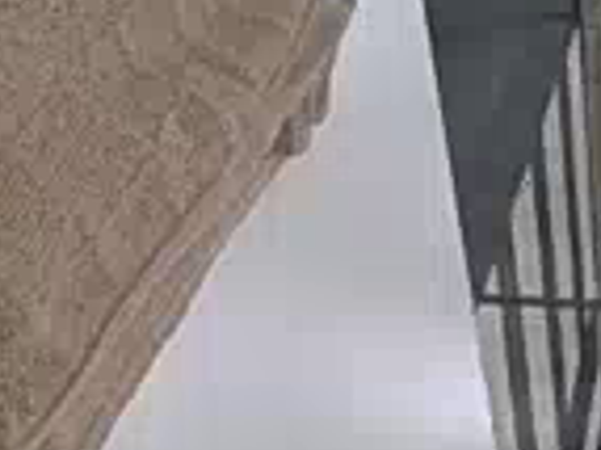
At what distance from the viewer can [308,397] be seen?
448 millimetres

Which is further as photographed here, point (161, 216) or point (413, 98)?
point (413, 98)

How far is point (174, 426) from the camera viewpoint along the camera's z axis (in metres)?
0.340

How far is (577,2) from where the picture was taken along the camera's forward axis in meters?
6.386

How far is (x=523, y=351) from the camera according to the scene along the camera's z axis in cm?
504.1

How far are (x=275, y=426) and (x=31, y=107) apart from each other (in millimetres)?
221

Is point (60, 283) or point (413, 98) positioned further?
point (413, 98)

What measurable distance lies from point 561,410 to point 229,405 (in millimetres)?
6190

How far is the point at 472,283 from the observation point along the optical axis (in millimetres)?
4073

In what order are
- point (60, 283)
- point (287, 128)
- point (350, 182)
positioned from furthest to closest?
point (350, 182), point (287, 128), point (60, 283)

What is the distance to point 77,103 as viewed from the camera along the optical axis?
0.837ft

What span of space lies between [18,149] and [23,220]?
0.063 ft

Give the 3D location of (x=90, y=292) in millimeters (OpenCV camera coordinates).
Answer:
(-58, 18, 245)

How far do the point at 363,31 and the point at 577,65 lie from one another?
20.182 ft

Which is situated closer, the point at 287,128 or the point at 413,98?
the point at 287,128

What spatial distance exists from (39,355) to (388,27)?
355 mm

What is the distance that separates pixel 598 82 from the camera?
7.078 m

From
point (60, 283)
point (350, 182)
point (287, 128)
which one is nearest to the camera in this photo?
point (60, 283)

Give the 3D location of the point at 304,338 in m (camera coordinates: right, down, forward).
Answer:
(0.001, 0.056, 0.444)

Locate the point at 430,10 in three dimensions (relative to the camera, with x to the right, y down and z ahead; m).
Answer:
(0.479, -0.797, 3.497)

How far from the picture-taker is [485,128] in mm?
4232

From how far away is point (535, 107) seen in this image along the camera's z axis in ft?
17.095

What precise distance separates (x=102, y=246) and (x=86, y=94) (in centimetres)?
4.4
